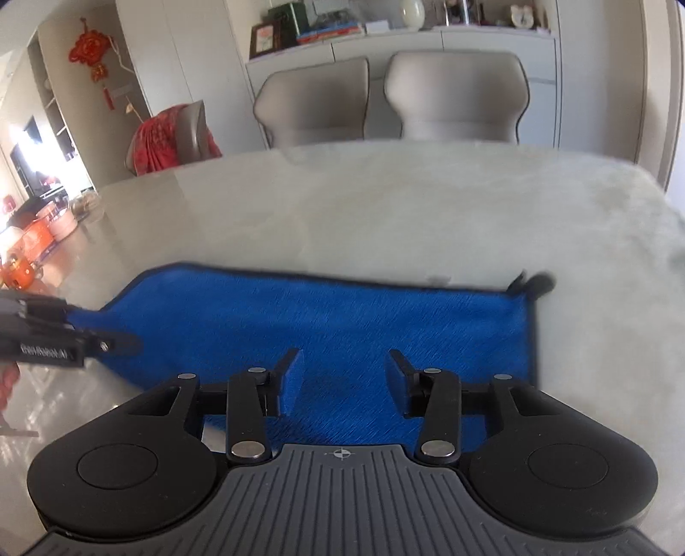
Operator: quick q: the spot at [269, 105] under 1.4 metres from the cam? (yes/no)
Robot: yes
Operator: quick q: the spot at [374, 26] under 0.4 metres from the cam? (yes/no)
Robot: no
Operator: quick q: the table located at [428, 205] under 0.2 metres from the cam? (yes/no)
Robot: no
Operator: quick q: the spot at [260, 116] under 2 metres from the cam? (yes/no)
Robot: yes
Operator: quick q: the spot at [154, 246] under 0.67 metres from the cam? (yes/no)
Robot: yes
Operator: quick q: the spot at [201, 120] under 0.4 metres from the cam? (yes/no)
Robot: no
